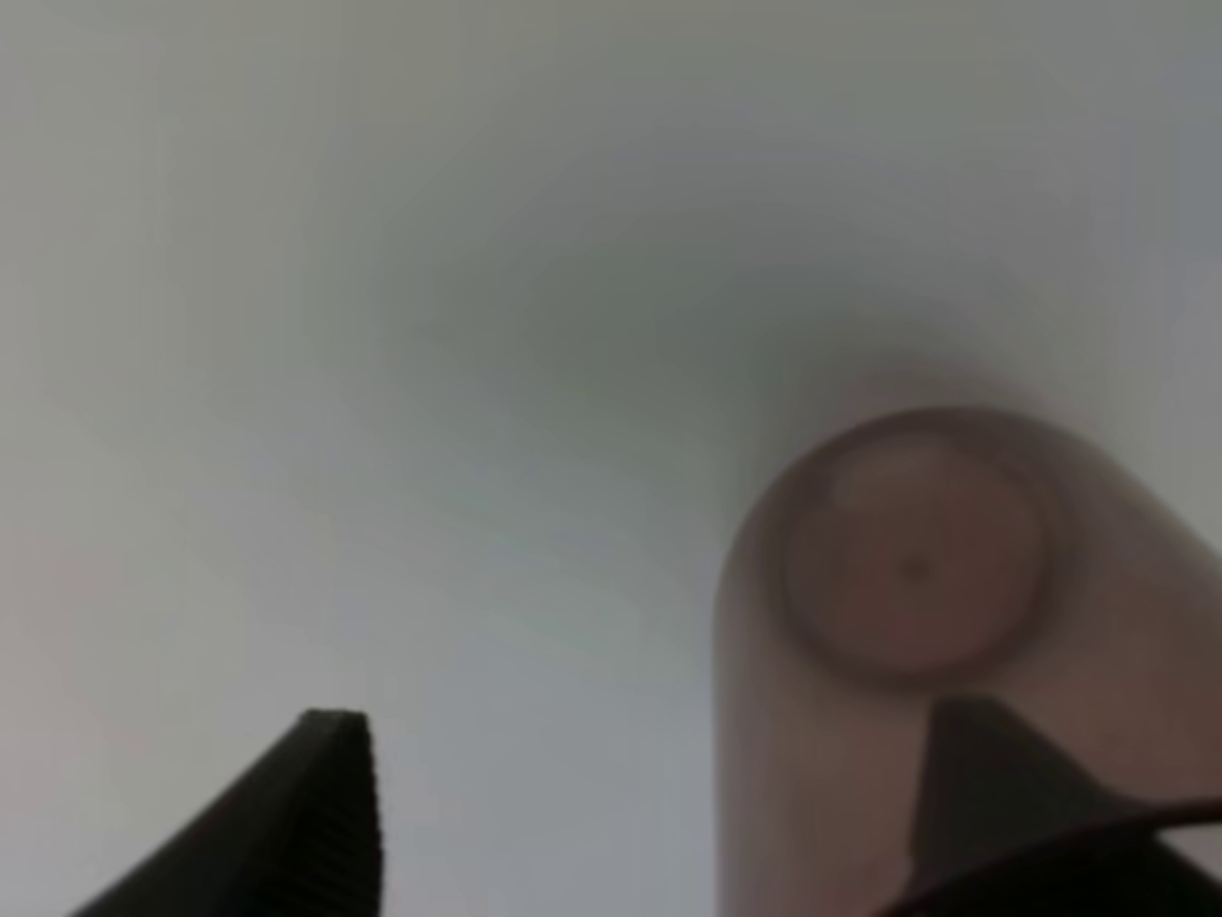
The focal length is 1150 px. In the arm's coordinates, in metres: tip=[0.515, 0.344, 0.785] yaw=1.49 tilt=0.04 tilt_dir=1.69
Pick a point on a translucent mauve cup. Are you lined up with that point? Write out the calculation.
Translucent mauve cup: pixel (915, 595)
Where the gripper would land: (626, 493)
Error right in the image ~ 0.046 m
Error up in the image ~ -0.016 m
Image right, in the arm's axes = (cos(yaw), sin(yaw)) = (cos(1.49), sin(1.49)) = (0.081, 0.997)
Image up, in the arm's axes = (-sin(yaw), cos(yaw)) = (-0.997, 0.081)
Move = error right * image right + error up * image up = 0.046 * (0.081, 0.997) + (-0.016) * (-0.997, 0.081) = (0.020, 0.045) m
Goal = tip + move = (0.515, 0.344) + (0.020, 0.045) = (0.535, 0.389) m
Distance to move = sqrt(0.020**2 + 0.045**2) = 0.049 m
Lined up (within 0.02 m)? 0.049 >= 0.02, so no
